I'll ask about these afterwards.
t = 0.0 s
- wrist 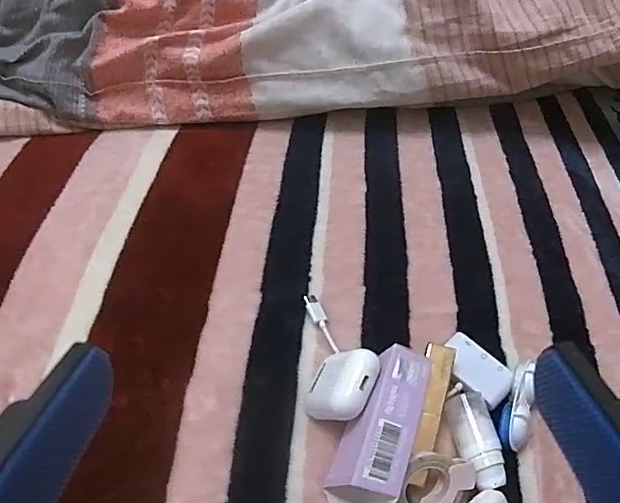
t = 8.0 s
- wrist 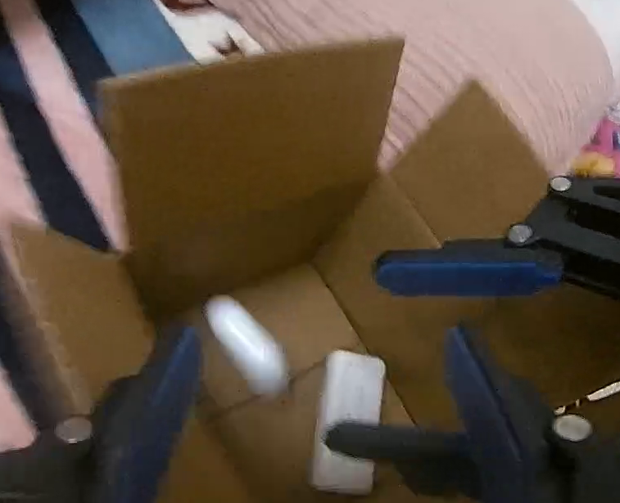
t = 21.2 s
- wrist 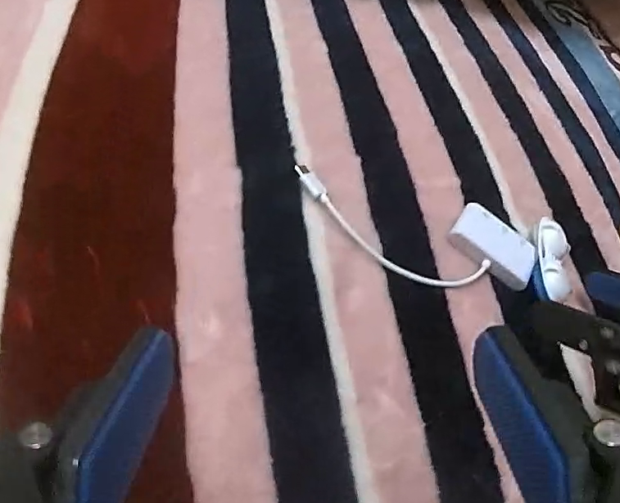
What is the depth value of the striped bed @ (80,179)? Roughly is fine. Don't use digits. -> twenty-two centimetres
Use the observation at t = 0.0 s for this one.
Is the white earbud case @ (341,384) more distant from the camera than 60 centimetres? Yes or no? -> no
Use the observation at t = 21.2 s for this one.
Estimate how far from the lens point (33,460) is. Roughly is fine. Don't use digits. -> seven centimetres
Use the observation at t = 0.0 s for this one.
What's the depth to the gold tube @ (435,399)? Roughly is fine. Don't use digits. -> twenty-seven centimetres
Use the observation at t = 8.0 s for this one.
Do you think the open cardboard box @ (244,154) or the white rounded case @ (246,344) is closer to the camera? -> the open cardboard box
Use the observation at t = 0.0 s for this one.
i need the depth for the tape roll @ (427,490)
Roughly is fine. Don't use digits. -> twenty-five centimetres
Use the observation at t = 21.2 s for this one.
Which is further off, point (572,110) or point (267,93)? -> point (572,110)
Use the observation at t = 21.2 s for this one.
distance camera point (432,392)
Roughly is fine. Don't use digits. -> twenty-two centimetres
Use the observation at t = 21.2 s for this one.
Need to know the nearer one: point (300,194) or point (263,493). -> point (263,493)
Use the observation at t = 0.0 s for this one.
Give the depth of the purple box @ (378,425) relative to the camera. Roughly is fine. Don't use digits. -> twenty-four centimetres
